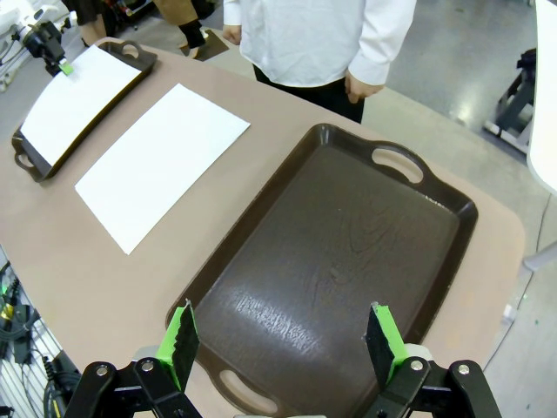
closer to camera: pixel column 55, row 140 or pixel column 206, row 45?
Pixel column 55, row 140
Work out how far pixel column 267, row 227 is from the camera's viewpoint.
0.440 m
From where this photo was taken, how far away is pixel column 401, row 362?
0.094 m
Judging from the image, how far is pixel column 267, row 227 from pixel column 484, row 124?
1.800 m
